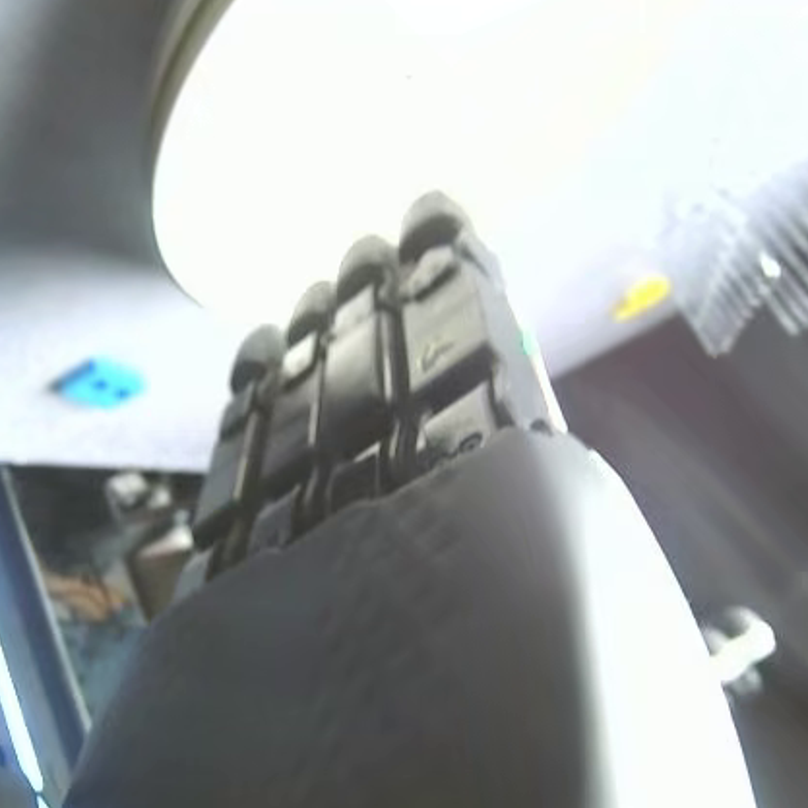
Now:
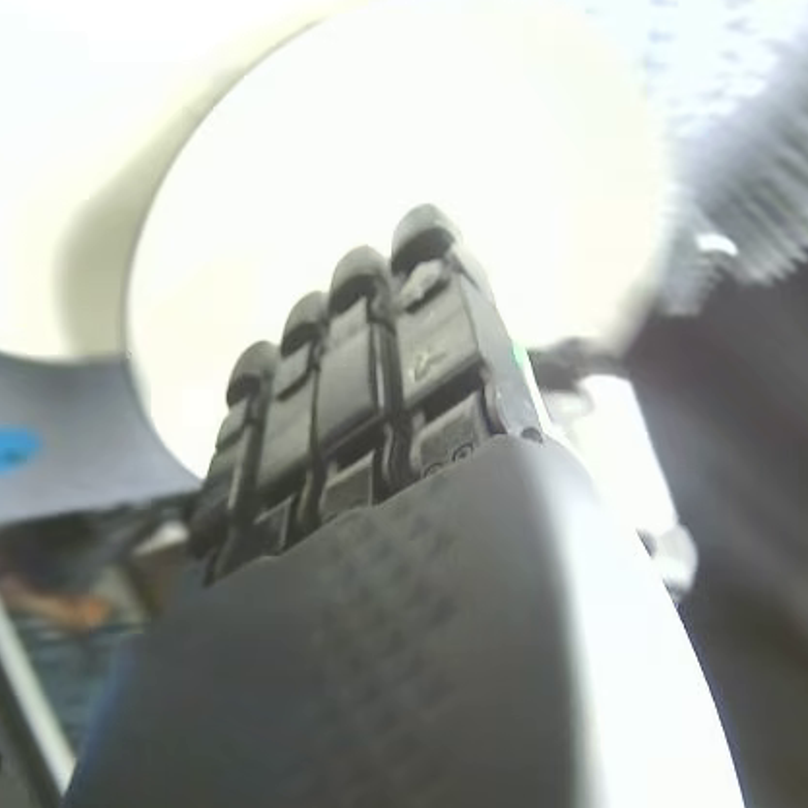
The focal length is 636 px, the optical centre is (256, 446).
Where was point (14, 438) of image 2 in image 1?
[126, 377]
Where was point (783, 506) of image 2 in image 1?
[797, 566]
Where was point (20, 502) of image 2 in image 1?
[102, 447]
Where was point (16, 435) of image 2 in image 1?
[128, 374]
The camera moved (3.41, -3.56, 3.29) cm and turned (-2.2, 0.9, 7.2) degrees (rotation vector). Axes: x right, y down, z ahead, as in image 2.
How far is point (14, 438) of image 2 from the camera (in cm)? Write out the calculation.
Match in image 1: (126, 377)
Lens distortion: small
Without the rotation = (126, 377) rotated by (2.2, -0.9, -7.2) degrees = (106, 370)
Parallax in x = 106 - 14 = 92 px
Pixels from centre = 106 - 256 = -150 px
Depth = (focal length * move right - pixels from centre * move ahead) / parallax = (636 * 3.41 - (-150) * 3.29) / 92 = (2168.76 - (-493.5)) / 92 = 2662.26 / 92 = 28.9 cm
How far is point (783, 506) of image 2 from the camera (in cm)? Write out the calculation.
Match in image 1: (797, 566)
Lens distortion: small
Without the rotation = (797, 566) rotated by (2.2, -0.9, -7.2) degrees = (787, 473)
Parallax in y = 473 - 506 = -33 px
Pixels from centre = 473 - 446 = 27 px
Depth = (focal length * move down - pixels from centre * move ahead) / parallax = (636 * (-3.56) - 27 * 3.29) / (-33) = (-2264.16 - 88.83) / (-33) = -2352.99 / (-33) = 71.3 cm
